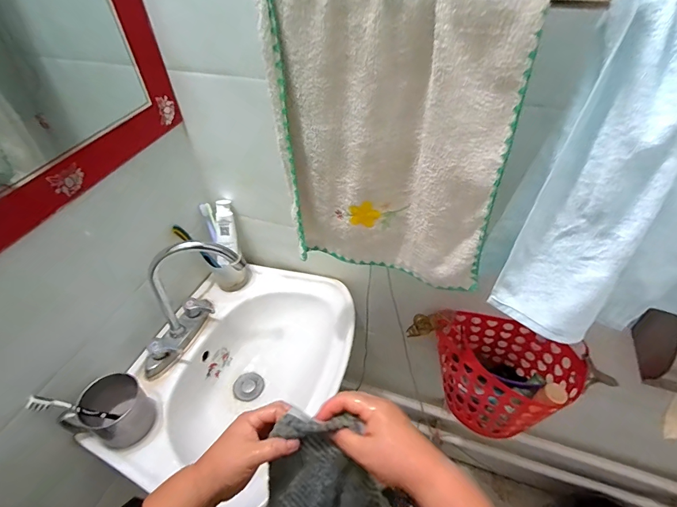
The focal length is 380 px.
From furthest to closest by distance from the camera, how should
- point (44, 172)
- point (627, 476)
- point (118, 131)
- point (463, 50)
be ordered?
point (627, 476) → point (118, 131) → point (44, 172) → point (463, 50)

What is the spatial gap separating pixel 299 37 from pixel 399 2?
0.346 ft

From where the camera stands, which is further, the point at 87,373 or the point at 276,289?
the point at 276,289

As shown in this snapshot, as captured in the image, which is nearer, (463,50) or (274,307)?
(463,50)

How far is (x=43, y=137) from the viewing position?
827 mm

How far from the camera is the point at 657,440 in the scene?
0.912m

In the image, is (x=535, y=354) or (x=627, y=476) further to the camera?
(x=627, y=476)

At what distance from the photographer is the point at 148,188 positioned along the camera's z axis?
656mm

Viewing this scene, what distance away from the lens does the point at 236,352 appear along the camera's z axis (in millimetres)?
842

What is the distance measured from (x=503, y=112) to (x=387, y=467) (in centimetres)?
34.8

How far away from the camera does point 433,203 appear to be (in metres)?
0.448

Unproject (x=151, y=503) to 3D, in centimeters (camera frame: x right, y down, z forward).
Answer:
(-18.2, 24.4, 37.2)

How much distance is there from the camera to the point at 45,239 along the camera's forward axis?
527 millimetres

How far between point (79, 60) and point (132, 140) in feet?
1.106

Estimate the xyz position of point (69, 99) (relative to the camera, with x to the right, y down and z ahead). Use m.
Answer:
(-0.580, -0.333, 0.822)

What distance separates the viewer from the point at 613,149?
1.108 feet

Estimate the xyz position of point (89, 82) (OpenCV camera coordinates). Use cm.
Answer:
(-54.0, -37.1, 82.7)

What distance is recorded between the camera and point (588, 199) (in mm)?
382

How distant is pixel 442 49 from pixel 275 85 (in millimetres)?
180

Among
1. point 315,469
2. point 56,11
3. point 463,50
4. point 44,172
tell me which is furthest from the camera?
point 56,11

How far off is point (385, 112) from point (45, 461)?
2.356ft

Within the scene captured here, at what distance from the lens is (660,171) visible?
1.078 feet

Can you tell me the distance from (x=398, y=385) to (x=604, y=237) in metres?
0.918
